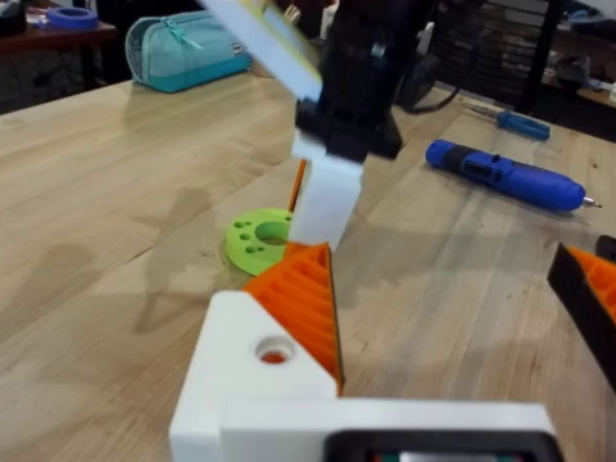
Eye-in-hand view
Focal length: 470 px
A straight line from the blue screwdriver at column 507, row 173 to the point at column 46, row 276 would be fifty-three centimetres long.
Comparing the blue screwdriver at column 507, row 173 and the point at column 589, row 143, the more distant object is the point at column 589, row 143.
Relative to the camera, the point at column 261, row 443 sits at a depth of nine centimetres.
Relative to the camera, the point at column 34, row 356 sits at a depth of thirty-three centimetres.
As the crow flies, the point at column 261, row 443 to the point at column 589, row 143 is ninety-three centimetres.
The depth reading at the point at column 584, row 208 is sixty-two centimetres.
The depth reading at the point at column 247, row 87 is eighty-one centimetres.
